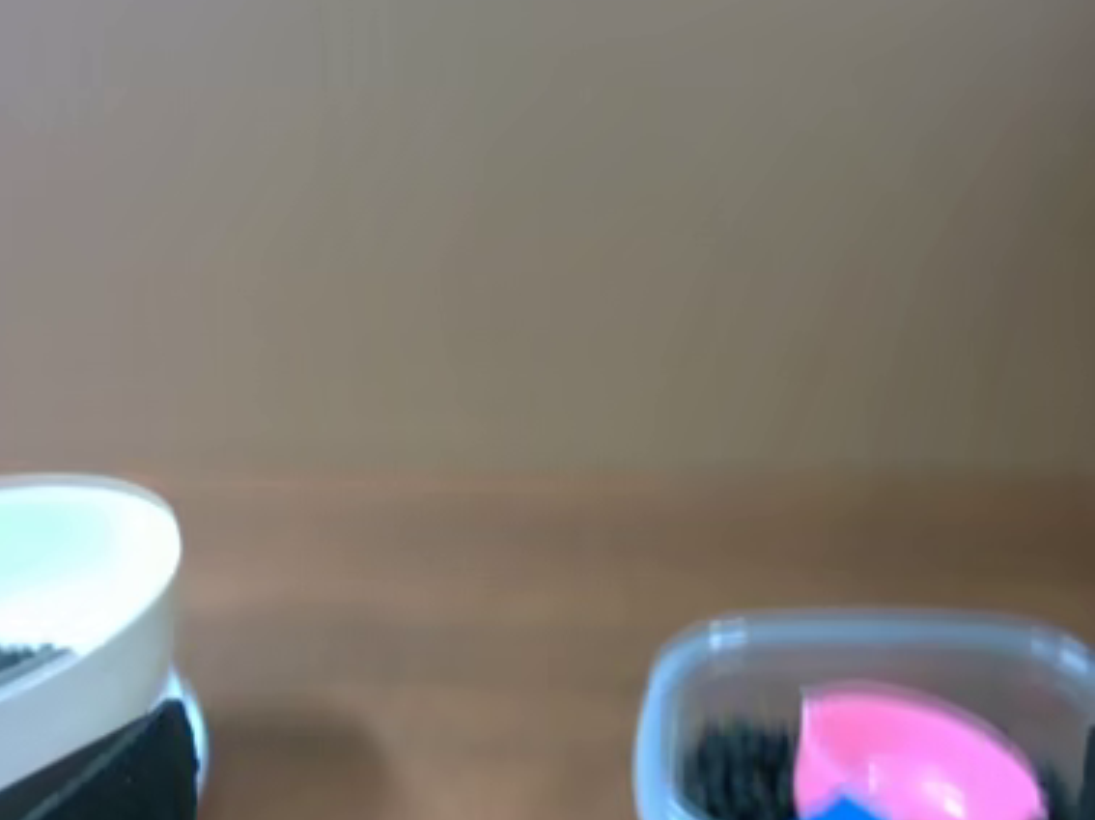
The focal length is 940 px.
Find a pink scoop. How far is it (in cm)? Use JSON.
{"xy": [896, 751], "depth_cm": 31.7}
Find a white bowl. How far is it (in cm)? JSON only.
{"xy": [7, 557], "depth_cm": 38.6}
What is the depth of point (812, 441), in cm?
63.7
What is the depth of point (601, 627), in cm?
47.3
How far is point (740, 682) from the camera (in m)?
0.340
